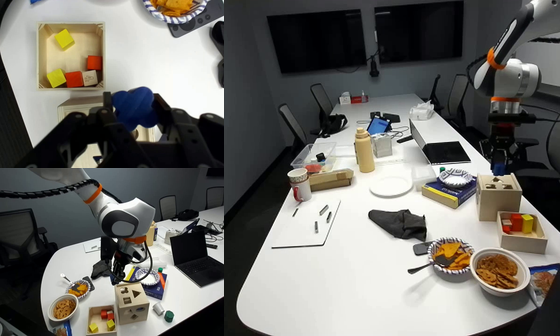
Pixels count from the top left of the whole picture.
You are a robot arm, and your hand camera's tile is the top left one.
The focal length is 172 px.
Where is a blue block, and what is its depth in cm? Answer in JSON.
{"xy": [135, 106], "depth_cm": 14.3}
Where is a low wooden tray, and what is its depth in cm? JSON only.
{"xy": [38, 55], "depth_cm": 32.6}
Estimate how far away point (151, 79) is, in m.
0.395
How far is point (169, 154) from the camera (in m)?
0.087
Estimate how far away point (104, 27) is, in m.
0.331
